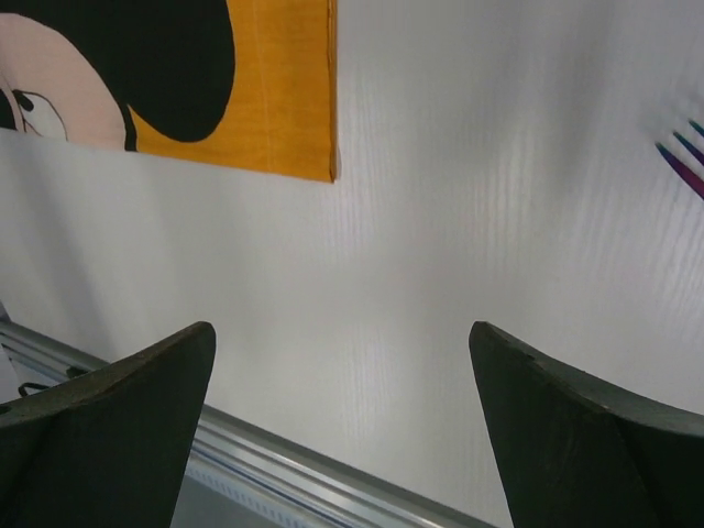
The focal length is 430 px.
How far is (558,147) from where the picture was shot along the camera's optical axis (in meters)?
0.193

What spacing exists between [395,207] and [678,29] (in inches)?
5.56

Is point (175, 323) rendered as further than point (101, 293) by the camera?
No

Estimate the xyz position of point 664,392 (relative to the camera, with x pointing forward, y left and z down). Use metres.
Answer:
(0.222, -0.163, 0.065)

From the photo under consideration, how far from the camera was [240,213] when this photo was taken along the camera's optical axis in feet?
1.005

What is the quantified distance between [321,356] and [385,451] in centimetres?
9.8

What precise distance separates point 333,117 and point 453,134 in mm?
68

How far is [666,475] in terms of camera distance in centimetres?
5.9

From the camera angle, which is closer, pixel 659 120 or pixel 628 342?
pixel 659 120

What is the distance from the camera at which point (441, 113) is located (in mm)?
211

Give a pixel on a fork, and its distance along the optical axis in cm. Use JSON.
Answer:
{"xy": [692, 176], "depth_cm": 17.6}

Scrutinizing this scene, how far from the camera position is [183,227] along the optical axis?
34.4cm

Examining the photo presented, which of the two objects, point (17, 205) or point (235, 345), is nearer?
point (235, 345)

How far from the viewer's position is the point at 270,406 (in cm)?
40.5

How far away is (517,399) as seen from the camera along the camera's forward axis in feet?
0.358

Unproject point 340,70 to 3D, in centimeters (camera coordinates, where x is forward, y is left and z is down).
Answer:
(22.6, 0.6, -10.3)

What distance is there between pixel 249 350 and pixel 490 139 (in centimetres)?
26.9

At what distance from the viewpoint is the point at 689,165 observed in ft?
0.572
